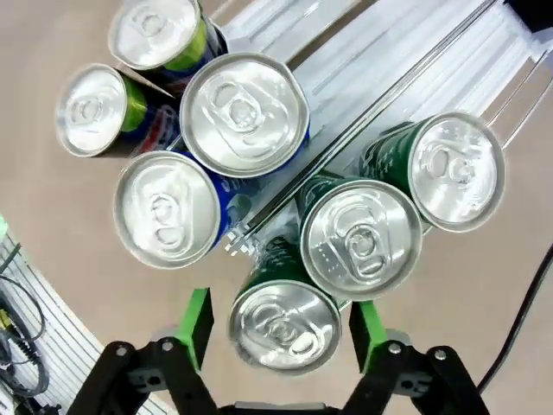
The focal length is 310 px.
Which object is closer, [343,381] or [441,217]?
[441,217]

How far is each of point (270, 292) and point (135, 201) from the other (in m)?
0.071

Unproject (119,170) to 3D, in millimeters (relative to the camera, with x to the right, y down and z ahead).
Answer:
(-151, -43, 274)

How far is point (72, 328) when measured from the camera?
0.467 meters

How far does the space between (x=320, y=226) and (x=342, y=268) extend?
0.066ft

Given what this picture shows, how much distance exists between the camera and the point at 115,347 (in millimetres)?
92

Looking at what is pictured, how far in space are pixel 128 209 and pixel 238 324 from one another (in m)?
0.072

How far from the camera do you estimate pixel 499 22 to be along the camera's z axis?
0.698 ft

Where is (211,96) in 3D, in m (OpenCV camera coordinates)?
(-0.026, -0.048, 0.118)

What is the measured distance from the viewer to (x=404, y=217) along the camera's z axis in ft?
0.399

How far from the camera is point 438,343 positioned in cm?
27.7

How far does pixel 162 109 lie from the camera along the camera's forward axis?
0.176 m

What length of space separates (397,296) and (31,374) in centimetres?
79.8

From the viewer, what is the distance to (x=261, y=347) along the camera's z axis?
136mm

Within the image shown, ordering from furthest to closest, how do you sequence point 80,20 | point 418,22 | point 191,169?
point 80,20 > point 418,22 > point 191,169

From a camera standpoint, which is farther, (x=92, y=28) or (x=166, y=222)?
(x=92, y=28)

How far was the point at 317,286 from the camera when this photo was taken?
0.423ft

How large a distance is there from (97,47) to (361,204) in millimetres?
312

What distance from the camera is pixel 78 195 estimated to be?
0.926 feet

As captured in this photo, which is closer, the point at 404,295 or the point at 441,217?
the point at 441,217

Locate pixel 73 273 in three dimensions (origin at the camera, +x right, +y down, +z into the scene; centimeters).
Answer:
(-22.9, 6.6, 29.7)

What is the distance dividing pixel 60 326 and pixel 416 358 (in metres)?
0.619

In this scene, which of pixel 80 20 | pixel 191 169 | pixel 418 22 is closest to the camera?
pixel 191 169
